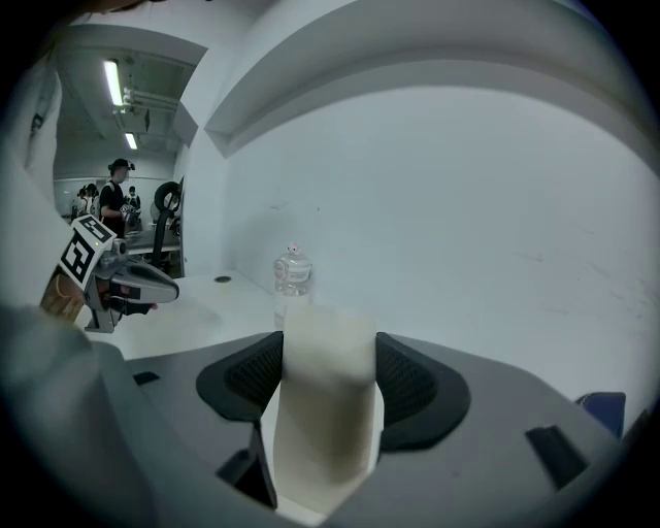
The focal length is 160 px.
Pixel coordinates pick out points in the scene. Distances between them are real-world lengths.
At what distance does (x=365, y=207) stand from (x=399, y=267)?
12.3 centimetres

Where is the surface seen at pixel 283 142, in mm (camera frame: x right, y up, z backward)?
(-142, 344, -377)

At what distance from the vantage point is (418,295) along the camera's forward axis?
0.781ft

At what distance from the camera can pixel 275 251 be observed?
438 millimetres

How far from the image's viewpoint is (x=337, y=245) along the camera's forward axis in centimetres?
31.7

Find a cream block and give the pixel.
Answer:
[324, 424]

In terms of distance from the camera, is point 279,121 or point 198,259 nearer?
point 279,121

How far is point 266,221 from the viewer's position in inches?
17.76

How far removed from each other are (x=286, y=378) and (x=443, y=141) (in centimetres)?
34.6

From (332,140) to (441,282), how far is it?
0.349 m

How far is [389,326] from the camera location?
27.1 cm

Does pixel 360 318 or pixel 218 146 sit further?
pixel 218 146

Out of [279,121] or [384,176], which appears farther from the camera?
[279,121]

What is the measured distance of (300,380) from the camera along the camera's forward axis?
0.078 m

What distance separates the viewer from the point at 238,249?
0.590 m

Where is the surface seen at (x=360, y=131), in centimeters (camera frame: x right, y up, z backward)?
(5.6, 25.7, -25.3)

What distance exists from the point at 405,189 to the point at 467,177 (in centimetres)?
9.9

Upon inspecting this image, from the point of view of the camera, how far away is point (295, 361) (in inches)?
3.24
